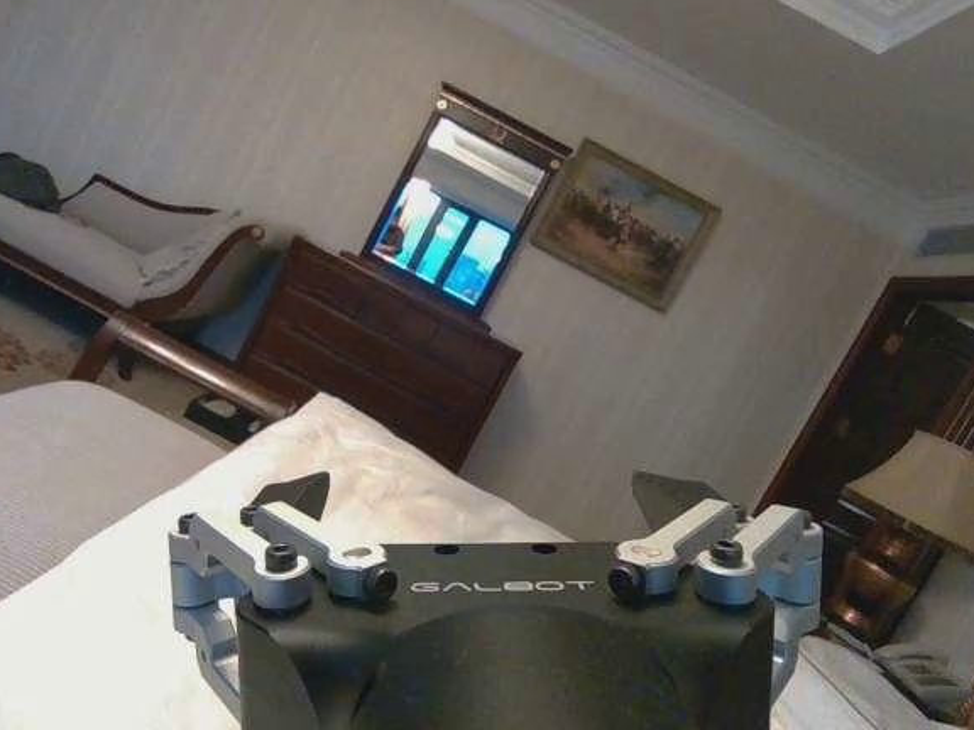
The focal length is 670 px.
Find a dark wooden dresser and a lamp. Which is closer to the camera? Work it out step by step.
Dark wooden dresser: pixel (339, 332), depth ≈ 296.6 cm
Lamp: pixel (929, 485), depth ≈ 210.2 cm
Compare the depths: 210.2 < 296.6
Answer: lamp
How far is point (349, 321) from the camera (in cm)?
296.1
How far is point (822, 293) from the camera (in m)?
3.399
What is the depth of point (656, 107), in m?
3.336
